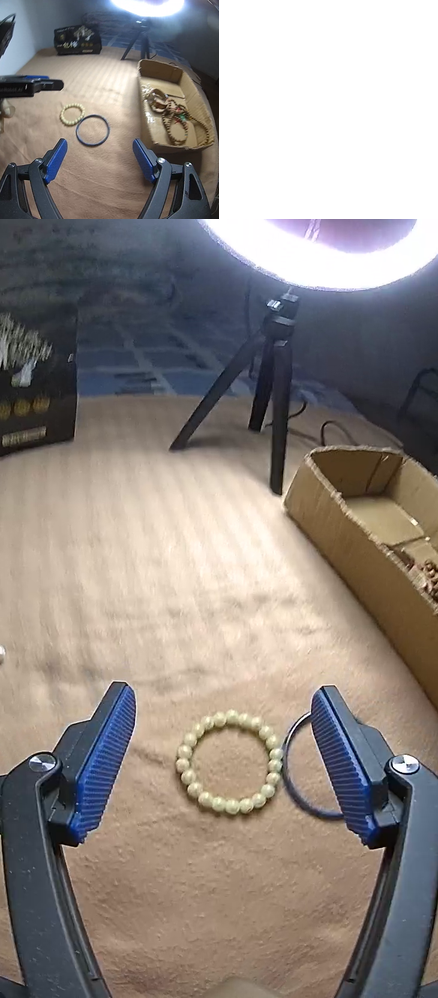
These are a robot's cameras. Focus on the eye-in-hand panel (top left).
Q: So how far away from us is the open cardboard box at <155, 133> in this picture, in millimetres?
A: 198 mm
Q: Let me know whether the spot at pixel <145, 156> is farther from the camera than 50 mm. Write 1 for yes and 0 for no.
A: 1
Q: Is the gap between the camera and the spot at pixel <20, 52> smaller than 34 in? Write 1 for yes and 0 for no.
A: 1
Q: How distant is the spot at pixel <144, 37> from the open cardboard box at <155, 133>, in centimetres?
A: 30.8 cm
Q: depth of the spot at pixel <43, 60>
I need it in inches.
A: 17.0 in
